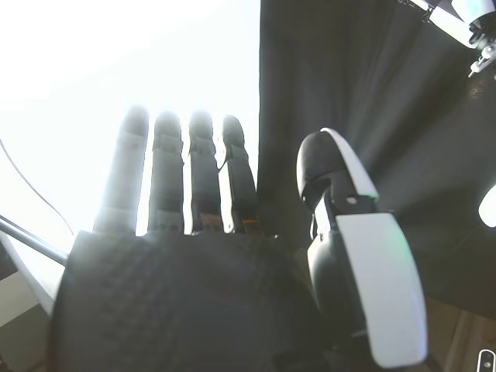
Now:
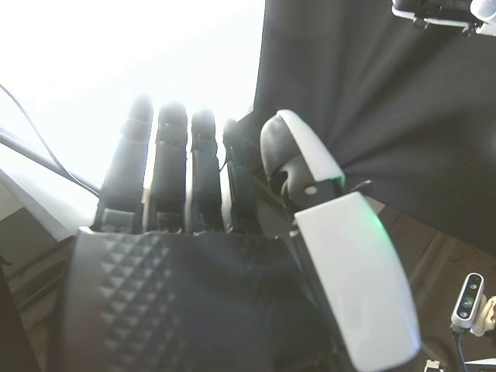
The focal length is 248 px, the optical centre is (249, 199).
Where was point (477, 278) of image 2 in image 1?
[489, 355]
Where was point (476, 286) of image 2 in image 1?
[490, 364]
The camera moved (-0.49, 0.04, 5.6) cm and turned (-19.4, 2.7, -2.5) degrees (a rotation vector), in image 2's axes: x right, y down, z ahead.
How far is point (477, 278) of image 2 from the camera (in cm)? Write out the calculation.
Same point in image 1: (489, 355)
Lens distortion: too large to triangulate
Depth ≈ 29.6 cm
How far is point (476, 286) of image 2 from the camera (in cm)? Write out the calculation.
Same point in image 1: (490, 364)
Lens distortion: too large to triangulate
Depth ≈ 29.1 cm
